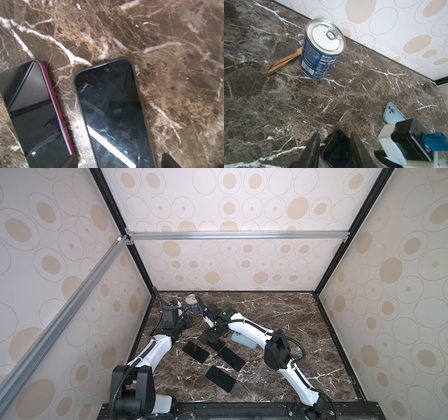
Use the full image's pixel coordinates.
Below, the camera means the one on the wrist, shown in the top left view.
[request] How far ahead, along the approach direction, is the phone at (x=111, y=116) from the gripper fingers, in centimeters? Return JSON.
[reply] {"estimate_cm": 5.5}
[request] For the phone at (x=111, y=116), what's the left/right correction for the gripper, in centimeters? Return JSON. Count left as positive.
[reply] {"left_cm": 0.8}
